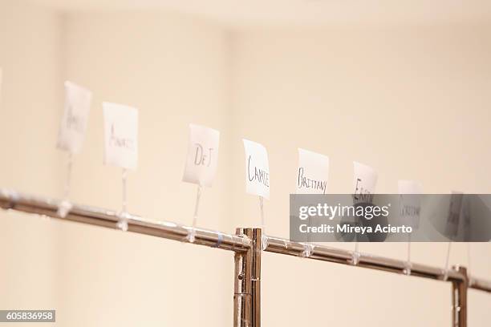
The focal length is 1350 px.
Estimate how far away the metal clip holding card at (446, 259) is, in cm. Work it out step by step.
Opposite edges: (450, 241), (445, 280)
Physical size ≈ 8.2 cm
Size in pixels = sqrt((450 - 445)^2 + (280 - 241)^2) = 39 px
Distance = focal length * physical size / size in pixels = 1350 * 8.2 / 39 = 283.8 cm
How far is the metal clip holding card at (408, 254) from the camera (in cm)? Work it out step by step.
Opposite edges: (409, 234), (407, 275)
Physical size ≈ 8.0 cm
Size in pixels = sqrt((409 - 407)^2 + (275 - 234)^2) = 41 px
Distance = focal length * physical size / size in pixels = 1350 * 8.0 / 41 = 263.4 cm
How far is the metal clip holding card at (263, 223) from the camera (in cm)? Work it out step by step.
Opposite edges: (262, 196), (264, 250)
Physical size ≈ 9.0 cm
Size in pixels = sqrt((264 - 262)^2 + (250 - 196)^2) = 54 px
Distance = focal length * physical size / size in pixels = 1350 * 9.0 / 54 = 225.0 cm
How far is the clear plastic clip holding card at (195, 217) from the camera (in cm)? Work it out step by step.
Opposite edges: (199, 184), (190, 242)
Physical size ≈ 9.0 cm
Size in pixels = sqrt((199 - 190)^2 + (242 - 184)^2) = 59 px
Distance = focal length * physical size / size in pixels = 1350 * 9.0 / 59 = 205.9 cm
